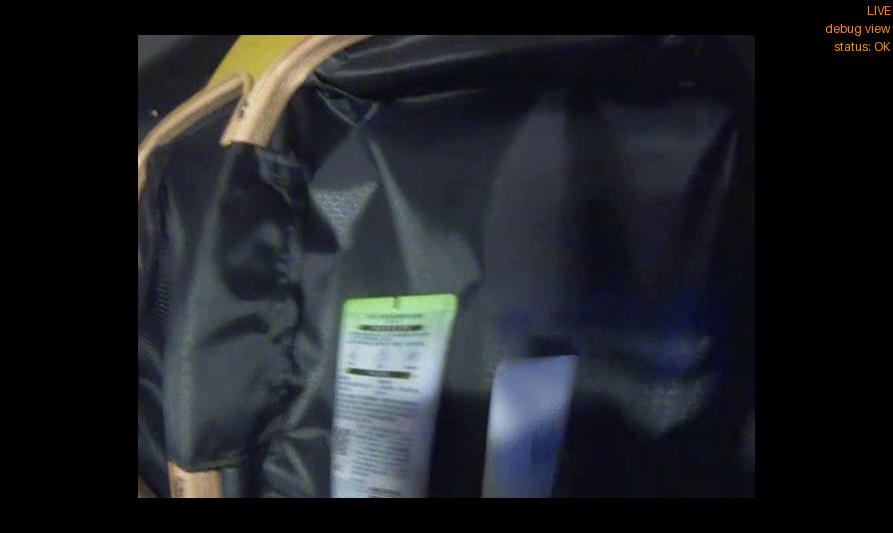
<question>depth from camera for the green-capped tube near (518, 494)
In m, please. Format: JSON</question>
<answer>{"value_m": 0.10}</answer>
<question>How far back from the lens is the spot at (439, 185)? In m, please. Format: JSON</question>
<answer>{"value_m": 0.19}</answer>
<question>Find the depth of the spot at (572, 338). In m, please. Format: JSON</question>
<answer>{"value_m": 0.14}</answer>
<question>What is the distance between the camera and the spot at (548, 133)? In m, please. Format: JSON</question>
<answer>{"value_m": 0.16}</answer>
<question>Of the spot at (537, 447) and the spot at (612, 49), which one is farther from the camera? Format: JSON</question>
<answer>{"value": "spot at (612, 49)"}</answer>
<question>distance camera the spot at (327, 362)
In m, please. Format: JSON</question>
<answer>{"value_m": 0.19}</answer>
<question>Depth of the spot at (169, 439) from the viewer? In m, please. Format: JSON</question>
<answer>{"value_m": 0.15}</answer>
